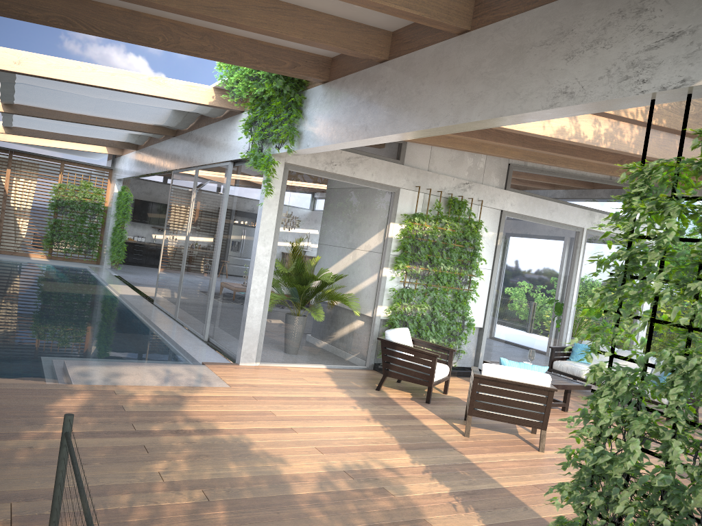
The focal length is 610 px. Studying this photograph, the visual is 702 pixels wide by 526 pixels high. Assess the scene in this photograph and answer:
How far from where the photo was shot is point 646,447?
308cm

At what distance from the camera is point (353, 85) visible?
19.6ft

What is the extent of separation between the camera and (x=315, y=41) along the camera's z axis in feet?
16.8

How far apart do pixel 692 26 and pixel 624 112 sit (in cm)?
273

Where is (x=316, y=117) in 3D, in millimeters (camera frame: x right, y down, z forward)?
(-377, -1587, 6622)

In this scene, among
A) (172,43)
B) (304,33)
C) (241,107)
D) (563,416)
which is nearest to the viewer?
(304,33)

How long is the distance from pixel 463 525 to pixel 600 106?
275 centimetres

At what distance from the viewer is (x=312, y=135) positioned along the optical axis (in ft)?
21.8

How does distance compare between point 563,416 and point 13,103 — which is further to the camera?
point 13,103

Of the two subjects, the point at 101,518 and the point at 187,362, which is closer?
the point at 101,518

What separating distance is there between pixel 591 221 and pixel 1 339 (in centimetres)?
931

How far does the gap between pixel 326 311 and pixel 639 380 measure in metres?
5.63

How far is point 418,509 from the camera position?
411 cm

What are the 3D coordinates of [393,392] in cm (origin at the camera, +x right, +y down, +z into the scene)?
(52, 160, 754)

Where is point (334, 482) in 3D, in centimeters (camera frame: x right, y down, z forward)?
(-12, 158, 437)

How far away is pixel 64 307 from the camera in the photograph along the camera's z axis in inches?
421

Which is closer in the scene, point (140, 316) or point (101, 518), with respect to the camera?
point (101, 518)

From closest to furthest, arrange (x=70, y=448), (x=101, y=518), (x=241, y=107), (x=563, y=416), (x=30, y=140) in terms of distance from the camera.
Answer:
(x=70, y=448) → (x=101, y=518) → (x=563, y=416) → (x=241, y=107) → (x=30, y=140)

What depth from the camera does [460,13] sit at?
446cm

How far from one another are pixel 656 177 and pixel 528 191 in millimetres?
7084

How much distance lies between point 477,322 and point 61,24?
7.02 metres

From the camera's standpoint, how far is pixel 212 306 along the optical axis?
9272 millimetres

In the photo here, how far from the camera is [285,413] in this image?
5917mm
